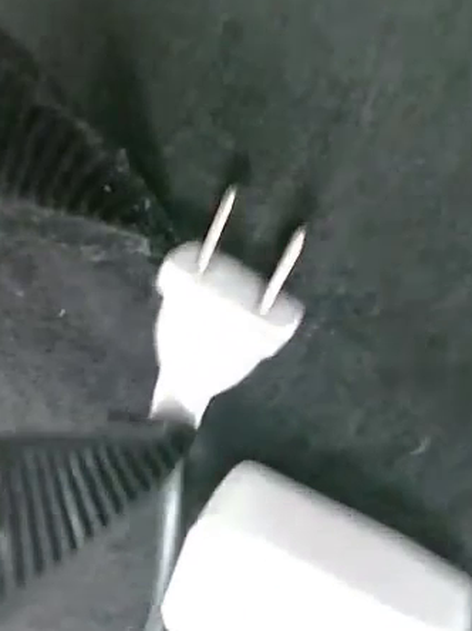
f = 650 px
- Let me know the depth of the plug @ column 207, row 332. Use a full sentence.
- The distance from the camera to the plug @ column 207, row 332 is 11.2 centimeters.
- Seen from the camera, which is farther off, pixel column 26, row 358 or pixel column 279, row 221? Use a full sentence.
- Given pixel column 26, row 358 and pixel column 279, row 221, the farther one from the lens is pixel column 26, row 358.
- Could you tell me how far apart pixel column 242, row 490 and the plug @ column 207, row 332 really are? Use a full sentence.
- The Euclidean distance from pixel column 242, row 490 to the plug @ column 207, row 332 measures 3.2 centimeters.
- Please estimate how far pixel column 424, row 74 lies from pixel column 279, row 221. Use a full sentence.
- Pixel column 279, row 221 lies at a distance from pixel column 424, row 74 of about 3.1 centimeters.
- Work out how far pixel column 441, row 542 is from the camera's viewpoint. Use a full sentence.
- From where the picture was taken, pixel column 441, row 542 is about 11.4 centimeters away.
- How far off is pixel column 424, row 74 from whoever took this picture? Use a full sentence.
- The camera is separated from pixel column 424, row 74 by 8.8 centimeters.
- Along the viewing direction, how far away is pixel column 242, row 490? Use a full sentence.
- The range from the camera to pixel column 242, row 490 is 12.0 centimeters.
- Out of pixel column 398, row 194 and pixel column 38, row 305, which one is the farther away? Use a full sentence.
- Checking pixel column 398, row 194 against pixel column 38, row 305, the farther from the camera turns out to be pixel column 38, row 305.
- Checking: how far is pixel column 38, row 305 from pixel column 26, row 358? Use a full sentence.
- The vector from pixel column 38, row 305 to pixel column 26, row 358 has a length of 1.5 centimeters.
